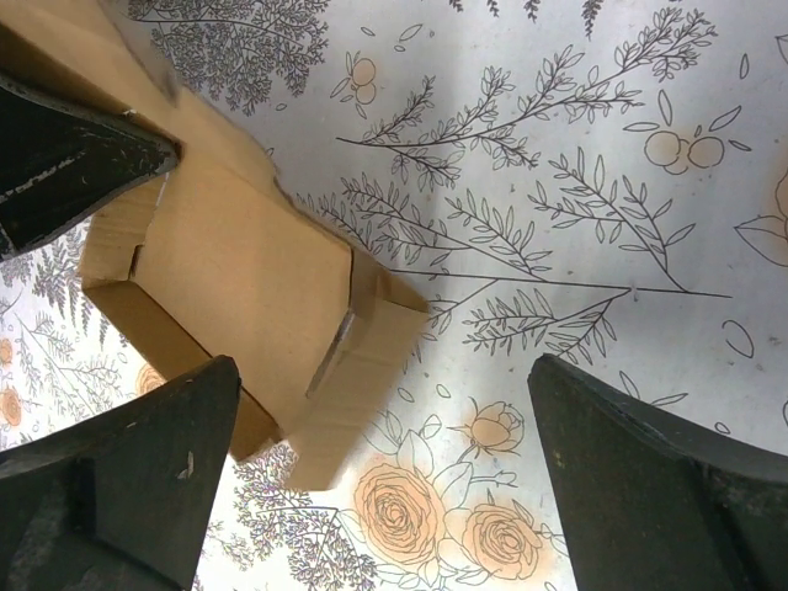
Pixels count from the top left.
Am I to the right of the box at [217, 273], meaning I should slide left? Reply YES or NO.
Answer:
YES
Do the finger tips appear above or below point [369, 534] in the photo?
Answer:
above
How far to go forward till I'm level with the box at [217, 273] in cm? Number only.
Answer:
8
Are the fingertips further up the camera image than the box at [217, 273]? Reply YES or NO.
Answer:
NO
